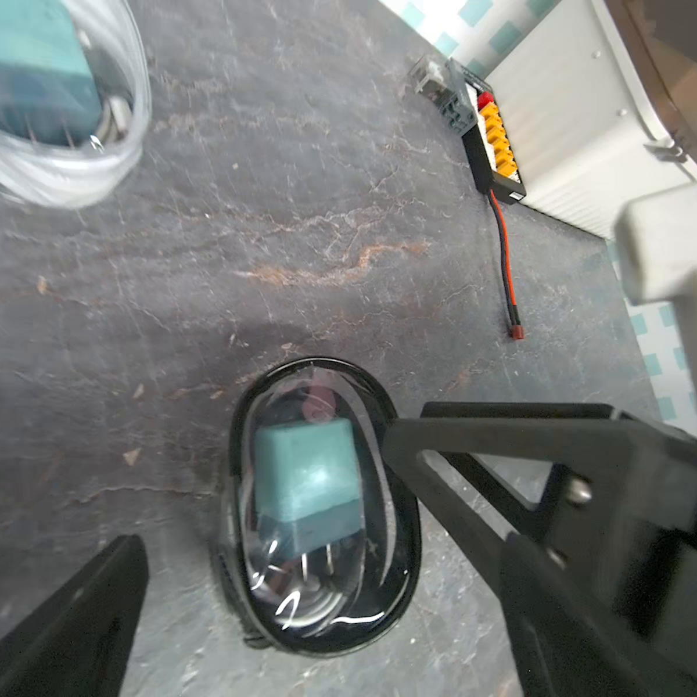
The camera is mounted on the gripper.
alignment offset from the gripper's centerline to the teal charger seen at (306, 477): 0.4cm to the left, 2.5cm down
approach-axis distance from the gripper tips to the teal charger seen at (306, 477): 5.0cm
